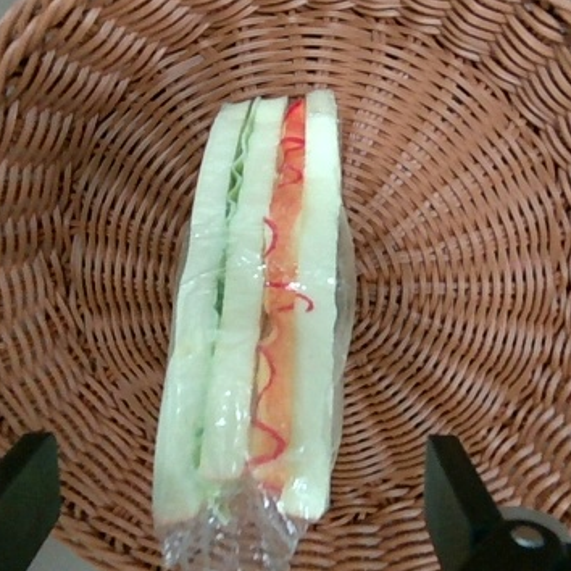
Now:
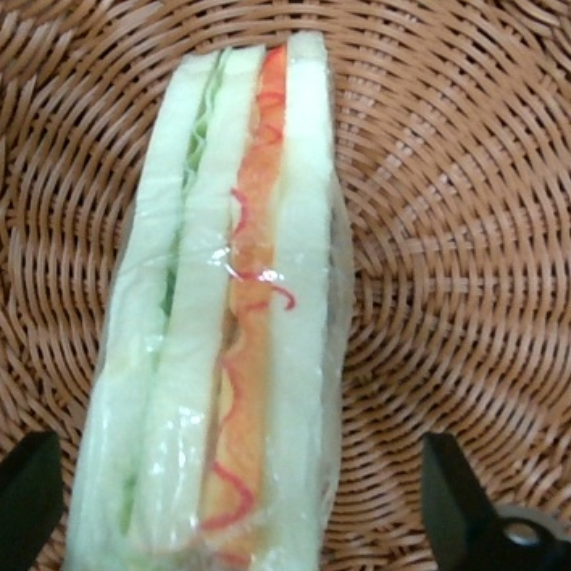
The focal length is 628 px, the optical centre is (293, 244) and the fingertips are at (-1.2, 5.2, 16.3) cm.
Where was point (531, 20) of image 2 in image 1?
[499, 79]
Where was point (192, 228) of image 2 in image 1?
[236, 248]
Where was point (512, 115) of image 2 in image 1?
[482, 154]
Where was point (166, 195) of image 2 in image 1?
[214, 222]
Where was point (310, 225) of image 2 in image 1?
[324, 247]
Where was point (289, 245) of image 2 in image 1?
[309, 263]
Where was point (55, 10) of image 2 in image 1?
[118, 64]
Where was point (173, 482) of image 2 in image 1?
[233, 431]
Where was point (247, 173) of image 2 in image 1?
[277, 206]
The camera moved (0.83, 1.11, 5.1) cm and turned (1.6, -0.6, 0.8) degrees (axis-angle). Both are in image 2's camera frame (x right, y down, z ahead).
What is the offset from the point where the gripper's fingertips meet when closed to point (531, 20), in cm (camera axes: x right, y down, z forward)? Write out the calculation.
Same point in image 1: (499, 79)
Lens distortion: small
Without the rotation = (499, 79) rotated by (-1.6, 0.6, -0.8) degrees = (503, 94)
Parallax in y = 94 - 20 = 74 px
Pixels from centre = 94 - 244 = -150 px
Depth = (focal length * move down - pixels from centre * move ahead) / parallax = (628 * 1.11 - (-150) * 5.1) / 74 = (697.08 - (-765)) / 74 = 1462.08 / 74 = 19.8 cm
Right of the camera = (x - centre x) * depth / focal length = (531 - 293) * 19.8 / 628 = 7.5 cm
Down from the camera = (y - centre y) * depth / focal length = (20 - 244) * 19.8 / 628 = -7.1 cm
Offset = (right, down, depth) - fingertips = (7.5, -7.1, 19.8) - (-1.2, 5.2, 16.3) = (8.7, -12.3, 3.5) cm
Is that point where the fingertips would close? no
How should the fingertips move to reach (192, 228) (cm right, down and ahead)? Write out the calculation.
Same point in image 1: (236, 248)
Lens distortion: small
Without the rotation = (236, 248) rotated by (-1.6, 0.6, -0.8) degrees = (243, 266)
Parallax in x = 243 - 192 = 51 px
Pixels from centre = 243 - 293 = -50 px
Depth = (focal length * move right - pixels from centre * move ahead) / parallax = (628 * 0.83 - (-50) * 5.1) / 51 = (521.24 - (-255)) / 51 = 776.24 / 51 = 15.2 cm
Right of the camera = (x - centre x) * depth / focal length = (192 - 293) * 15.2 / 628 = -2.4 cm
Down from the camera = (y - centre y) * depth / focal length = (228 - 244) * 15.2 / 628 = -0.4 cm
Offset = (right, down, depth) - fingertips = (-2.4, -0.4, 15.2) - (-1.2, 5.2, 16.3) = (-1.2, -5.6, -1.1) cm
Is that point where the fingertips would close? no
